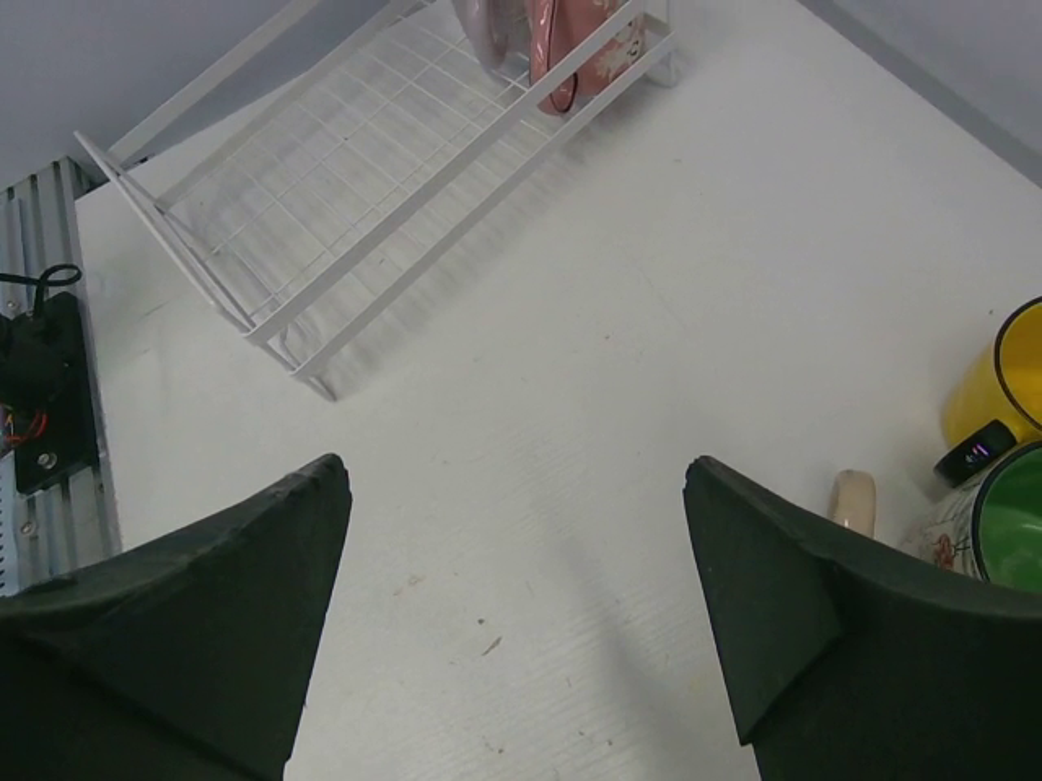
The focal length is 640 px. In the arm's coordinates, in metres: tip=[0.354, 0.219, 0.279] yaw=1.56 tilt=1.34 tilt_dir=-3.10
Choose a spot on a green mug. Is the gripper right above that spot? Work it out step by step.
Green mug: pixel (1013, 529)
Spot straight below the gripper: (617, 608)
Offset right in the picture ≈ 0.216 m
Offset up in the picture ≈ 0.033 m
Picture right, in the arm's axes = (cos(yaw), sin(yaw)) = (cos(1.56), sin(1.56)) = (0.011, 1.000)
Picture up, in the arm's axes = (-sin(yaw), cos(yaw)) = (-1.000, 0.011)
Move = offset right · picture right + offset up · picture up = 0.216 · (0.011, 1.000) + 0.033 · (-1.000, 0.011) = (-0.031, 0.216) m
Target = tip + move = (0.354, 0.219) + (-0.031, 0.216) = (0.323, 0.435) m
Length of the move = √((-0.031)² + 0.216²) = 0.218 m
Lined up (within 0.02 m)? 0.218 ≥ 0.02, so no
